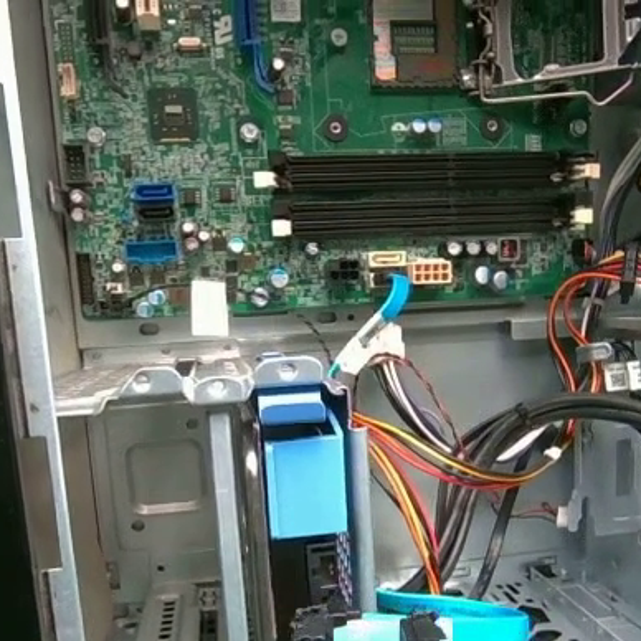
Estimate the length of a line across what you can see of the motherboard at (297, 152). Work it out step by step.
Real size: about 24.5 cm
Edge pixels: (62, 160), (587, 144)
Size in the image = sqrt((587 - 62)^2 + (160 - 144)^2) = 525 px
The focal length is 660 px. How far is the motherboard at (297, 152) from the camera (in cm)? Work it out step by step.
Depth = focal length * real size / size in the image = 660 * 24.5 / 525 = 30.8 cm
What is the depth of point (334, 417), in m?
0.180
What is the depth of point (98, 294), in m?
0.292
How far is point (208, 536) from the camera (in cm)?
33.2
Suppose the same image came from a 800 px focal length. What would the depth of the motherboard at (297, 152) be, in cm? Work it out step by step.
Depth = focal length * real size / size in the image = 800 * 24.5 / 525 = 37.3 cm
